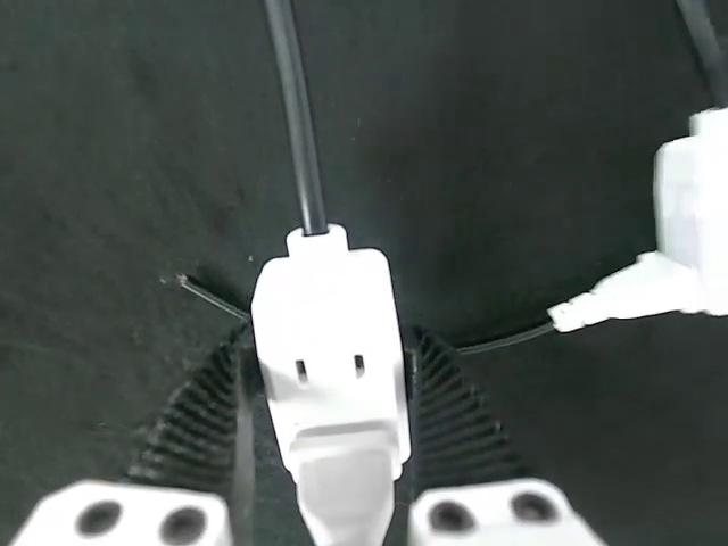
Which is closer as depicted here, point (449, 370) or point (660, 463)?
point (449, 370)

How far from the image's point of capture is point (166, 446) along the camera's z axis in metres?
0.088

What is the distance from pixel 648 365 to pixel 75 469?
208mm

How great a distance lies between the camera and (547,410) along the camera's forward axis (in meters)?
0.183

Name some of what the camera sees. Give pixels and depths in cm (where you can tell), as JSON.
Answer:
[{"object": "corded socket", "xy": [323, 298], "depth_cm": 11.1}, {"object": "black cord", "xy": [298, 125]}]

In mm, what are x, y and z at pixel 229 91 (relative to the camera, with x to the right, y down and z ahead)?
(-38, -51, 153)

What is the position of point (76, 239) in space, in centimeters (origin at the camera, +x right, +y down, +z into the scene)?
(-9.1, -0.8, 16.8)

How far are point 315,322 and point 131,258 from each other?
0.088m

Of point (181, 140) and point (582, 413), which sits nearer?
point (181, 140)

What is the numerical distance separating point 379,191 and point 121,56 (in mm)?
85

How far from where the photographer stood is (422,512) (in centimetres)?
7.4

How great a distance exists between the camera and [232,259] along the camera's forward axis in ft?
0.556

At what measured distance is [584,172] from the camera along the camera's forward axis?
161 millimetres

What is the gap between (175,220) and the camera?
0.165m

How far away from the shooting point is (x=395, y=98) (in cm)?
15.7

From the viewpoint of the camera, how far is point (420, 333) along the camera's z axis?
0.408ft

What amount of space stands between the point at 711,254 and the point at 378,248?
0.095m

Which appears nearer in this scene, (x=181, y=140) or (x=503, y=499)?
(x=503, y=499)
